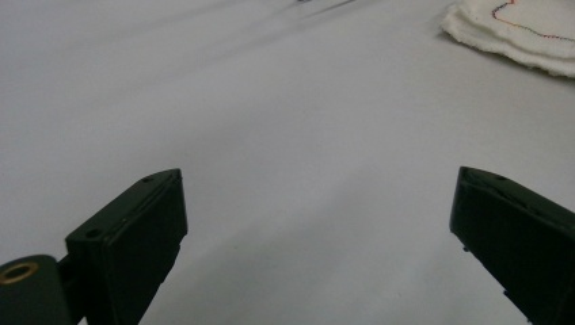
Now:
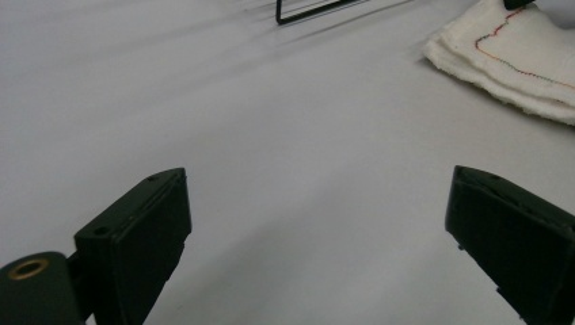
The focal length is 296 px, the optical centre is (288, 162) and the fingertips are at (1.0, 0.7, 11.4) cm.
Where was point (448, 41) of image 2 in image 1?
[468, 13]
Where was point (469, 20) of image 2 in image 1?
out of view
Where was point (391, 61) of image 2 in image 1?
[411, 36]
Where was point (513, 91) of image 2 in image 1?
[538, 56]
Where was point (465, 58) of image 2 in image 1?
[488, 29]
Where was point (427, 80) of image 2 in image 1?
[449, 54]
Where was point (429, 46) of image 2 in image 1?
[448, 20]
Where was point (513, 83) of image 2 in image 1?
[538, 48]
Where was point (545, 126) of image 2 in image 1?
[571, 85]
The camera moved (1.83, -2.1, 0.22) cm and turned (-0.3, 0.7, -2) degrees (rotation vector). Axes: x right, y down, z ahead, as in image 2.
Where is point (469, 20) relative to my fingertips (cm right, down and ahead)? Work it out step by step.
In image 1: out of view, so can't triangulate
Depth ≈ 26.1 cm
Right of the camera ≈ 16.3 cm
Down from the camera ≈ -12.7 cm
Offset = (right, down, depth) − fingertips = (16.3, -12.7, 26.1) − (1.0, 0.7, 11.4) = (15.3, -13.4, 14.7) cm
Would the fingertips close on that exact spot? no
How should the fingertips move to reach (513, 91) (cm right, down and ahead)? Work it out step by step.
In image 1: (538, 56)
Lens distortion: small
Without the rotation = (538, 56) rotated by (0.3, -0.7, 2) degrees = (536, 64)
Parallax in y = 64 − 91 = -27 px
Pixels from centre = 64 − 162 = -98 px
Depth = (focal length × move down − pixels from centre × move ahead) ÷ parallax = (296 × (-2.1) − (-98) × 0.22) ÷ (-27) = (-621.6 − (-21.56)) ÷ (-27) = -600.04 ÷ (-27) = 22.2 cm
Right of the camera ≈ 17.1 cm
Down from the camera ≈ -5.4 cm
Offset = (right, down, depth) − fingertips = (17.1, -5.4, 22.2) − (1.0, 0.7, 11.4) = (16.1, -6.1, 10.8) cm
Would the fingertips close on that exact spot? no
